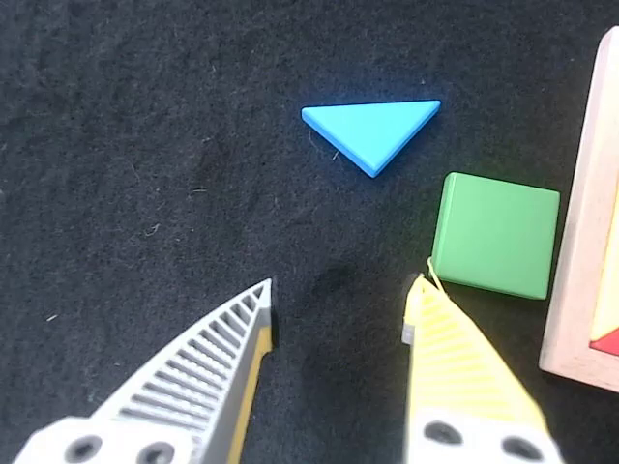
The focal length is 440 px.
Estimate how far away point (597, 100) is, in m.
0.15
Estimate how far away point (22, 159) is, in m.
0.17
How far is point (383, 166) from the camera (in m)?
0.15
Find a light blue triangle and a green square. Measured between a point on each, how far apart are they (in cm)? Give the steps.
Light blue triangle: pixel (372, 130), depth: about 15.1 cm
Green square: pixel (493, 233), depth: about 13.9 cm
Difference in the image plane: about 5.0 cm
Depth difference = 15.1 - 13.9 = 1.2 cm
Distance = sqrt(difference in the image plane^2 + depth difference^2) = sqrt(5.0^2 + 1.2^2) = 5.1 cm
